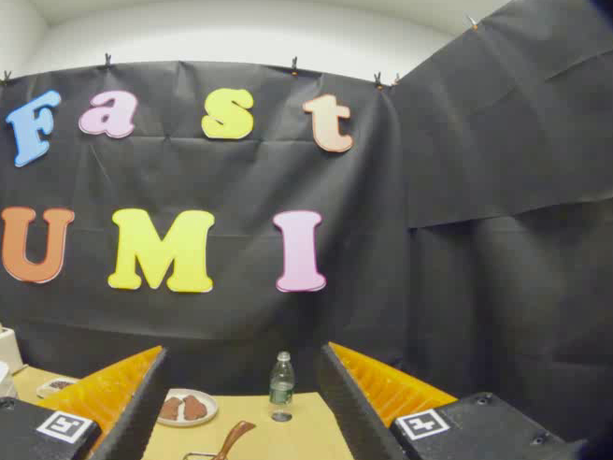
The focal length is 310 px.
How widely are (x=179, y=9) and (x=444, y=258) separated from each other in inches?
73.93

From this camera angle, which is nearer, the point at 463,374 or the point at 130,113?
the point at 463,374

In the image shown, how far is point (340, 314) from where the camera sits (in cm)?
101.7

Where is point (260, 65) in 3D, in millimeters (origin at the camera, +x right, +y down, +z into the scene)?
(-160, -811, 1117)

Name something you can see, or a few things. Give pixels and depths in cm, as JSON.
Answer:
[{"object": "wooden spoon", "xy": [228, 448], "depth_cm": 36.1}, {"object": "small bottle", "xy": [281, 381], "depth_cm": 67.1}]

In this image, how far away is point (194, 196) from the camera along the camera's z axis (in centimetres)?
96.7

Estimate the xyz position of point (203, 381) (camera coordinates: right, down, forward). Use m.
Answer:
(-0.325, 0.597, 0.862)

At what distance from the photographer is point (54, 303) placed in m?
0.716

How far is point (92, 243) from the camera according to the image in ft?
2.681

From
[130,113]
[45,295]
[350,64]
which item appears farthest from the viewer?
[350,64]

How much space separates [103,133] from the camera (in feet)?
2.866

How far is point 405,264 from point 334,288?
29.8cm

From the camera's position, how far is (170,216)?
93.1cm

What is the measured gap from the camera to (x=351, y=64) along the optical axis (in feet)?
4.240

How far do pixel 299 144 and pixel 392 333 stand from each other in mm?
871

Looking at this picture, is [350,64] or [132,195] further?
[350,64]

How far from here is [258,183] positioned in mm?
1022

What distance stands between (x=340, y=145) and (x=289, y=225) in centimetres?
41.9
